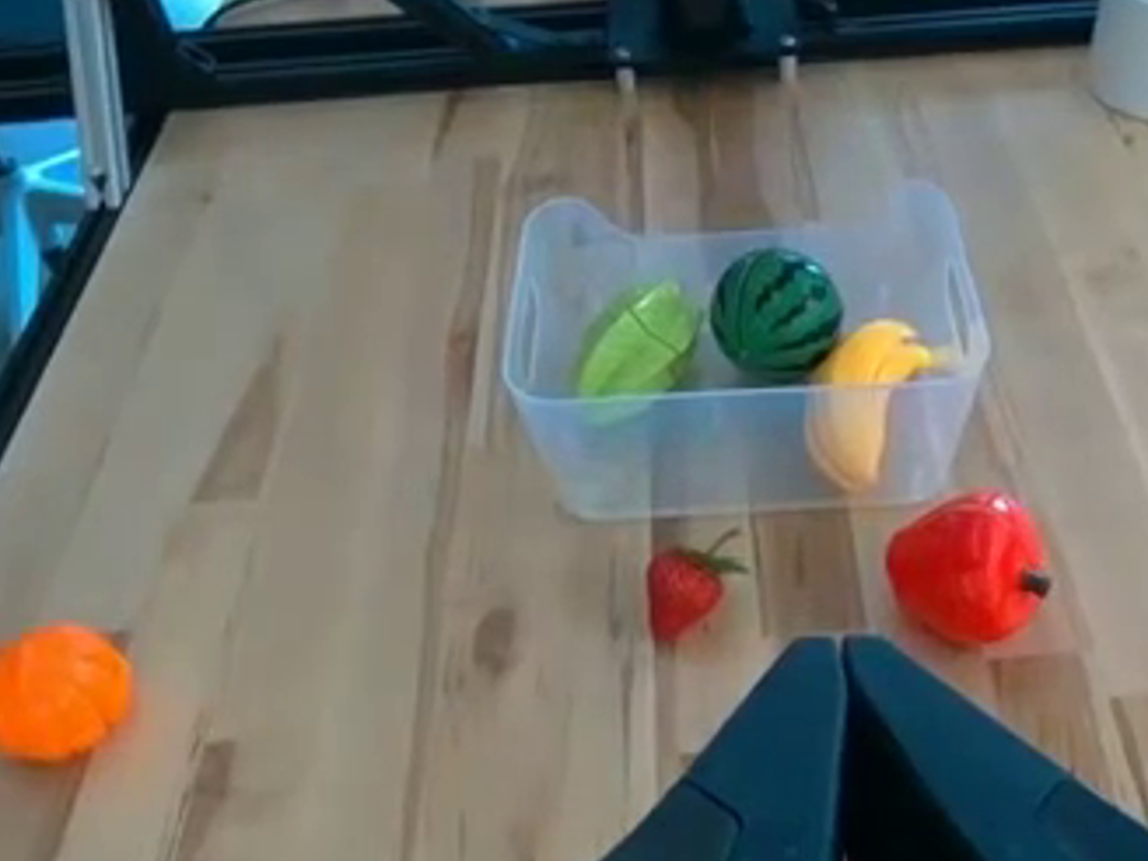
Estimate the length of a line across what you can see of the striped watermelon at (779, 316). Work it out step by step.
True size ~ 6.0 cm
Opposite edges: (718, 285), (831, 342)
Size in pixels = sqrt((831 - 718)**2 + (342 - 285)**2) = 127 px
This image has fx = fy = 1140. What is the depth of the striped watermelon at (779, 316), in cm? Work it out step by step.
Distance = focal length * true size / size in pixels = 1140 * 6.0 / 127 = 53.9 cm
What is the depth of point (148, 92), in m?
0.72
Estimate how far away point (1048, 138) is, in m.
0.69
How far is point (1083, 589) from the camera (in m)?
0.48
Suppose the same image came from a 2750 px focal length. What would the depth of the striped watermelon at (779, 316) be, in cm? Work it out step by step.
Distance = focal length * true size / size in pixels = 2750 * 6.0 / 127 = 129.9 cm
